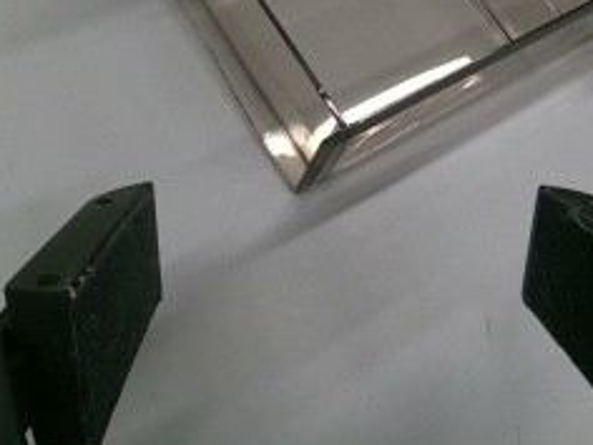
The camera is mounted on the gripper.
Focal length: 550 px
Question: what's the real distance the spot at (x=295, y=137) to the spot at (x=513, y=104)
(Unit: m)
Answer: 0.062 m

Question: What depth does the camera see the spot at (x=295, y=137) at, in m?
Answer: 0.135 m

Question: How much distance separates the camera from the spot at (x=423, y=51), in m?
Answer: 0.148 m

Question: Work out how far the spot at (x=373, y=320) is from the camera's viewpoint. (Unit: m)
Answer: 0.124 m

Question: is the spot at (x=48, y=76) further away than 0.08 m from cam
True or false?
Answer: true

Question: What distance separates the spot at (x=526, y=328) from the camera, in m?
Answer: 0.128 m

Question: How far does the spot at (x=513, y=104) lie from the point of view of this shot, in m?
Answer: 0.148 m

